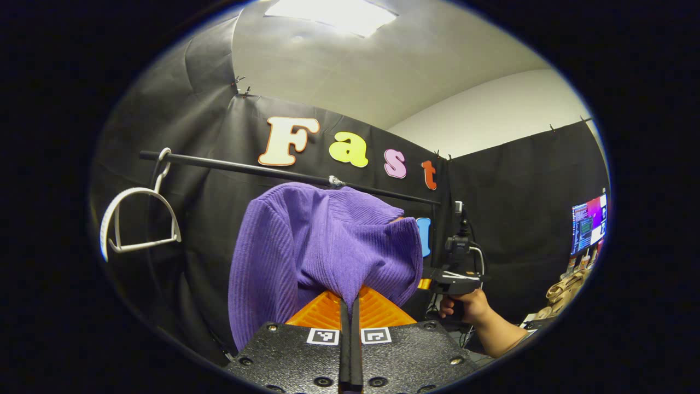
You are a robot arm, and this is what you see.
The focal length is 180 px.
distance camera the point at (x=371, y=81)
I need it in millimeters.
Around 1650 mm

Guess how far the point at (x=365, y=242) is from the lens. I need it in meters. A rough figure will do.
Around 0.15 m

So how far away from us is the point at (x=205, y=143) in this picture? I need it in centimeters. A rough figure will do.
Around 46 cm

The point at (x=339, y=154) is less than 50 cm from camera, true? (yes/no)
No

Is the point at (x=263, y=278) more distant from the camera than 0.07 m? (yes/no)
Yes

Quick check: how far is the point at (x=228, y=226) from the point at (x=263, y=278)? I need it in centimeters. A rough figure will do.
Around 57 cm

